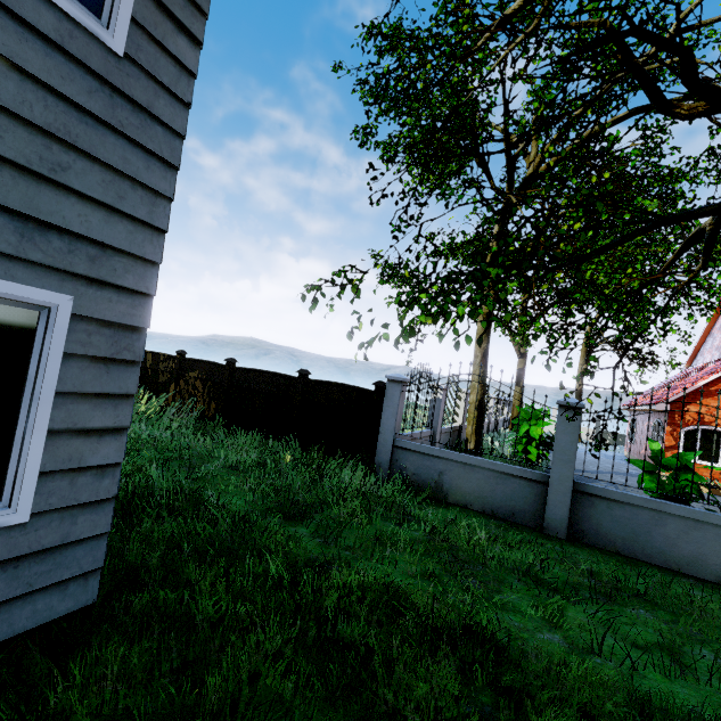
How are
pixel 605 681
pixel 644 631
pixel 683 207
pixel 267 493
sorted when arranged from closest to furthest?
1. pixel 605 681
2. pixel 644 631
3. pixel 267 493
4. pixel 683 207

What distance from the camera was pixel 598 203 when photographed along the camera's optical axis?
7.51 feet

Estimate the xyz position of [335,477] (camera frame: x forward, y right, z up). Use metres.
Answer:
(6.63, -0.46, -2.13)

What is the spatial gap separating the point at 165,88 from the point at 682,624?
7043 millimetres

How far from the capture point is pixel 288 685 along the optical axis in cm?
236

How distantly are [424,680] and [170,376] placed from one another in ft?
37.0

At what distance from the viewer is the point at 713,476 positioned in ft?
50.3

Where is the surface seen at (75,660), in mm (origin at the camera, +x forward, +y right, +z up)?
(2313, -1797, -1891)

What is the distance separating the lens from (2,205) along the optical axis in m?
1.98

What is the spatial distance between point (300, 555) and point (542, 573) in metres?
3.06

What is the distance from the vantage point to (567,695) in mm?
2697

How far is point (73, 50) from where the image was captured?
2154 mm

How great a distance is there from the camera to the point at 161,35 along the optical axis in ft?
8.44

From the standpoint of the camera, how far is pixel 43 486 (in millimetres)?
2286

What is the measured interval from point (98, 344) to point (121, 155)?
4.20ft

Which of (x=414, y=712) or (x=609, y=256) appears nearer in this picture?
(x=414, y=712)

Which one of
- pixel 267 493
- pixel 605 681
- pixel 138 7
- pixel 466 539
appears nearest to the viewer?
pixel 138 7

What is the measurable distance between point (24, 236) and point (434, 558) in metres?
4.97

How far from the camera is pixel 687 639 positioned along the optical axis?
12.1ft

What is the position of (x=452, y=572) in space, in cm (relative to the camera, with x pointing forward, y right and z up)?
(433, 109, -251)

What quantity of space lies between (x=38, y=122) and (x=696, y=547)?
8604mm

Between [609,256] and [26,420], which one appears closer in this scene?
[26,420]

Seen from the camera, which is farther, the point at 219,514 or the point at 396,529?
the point at 396,529
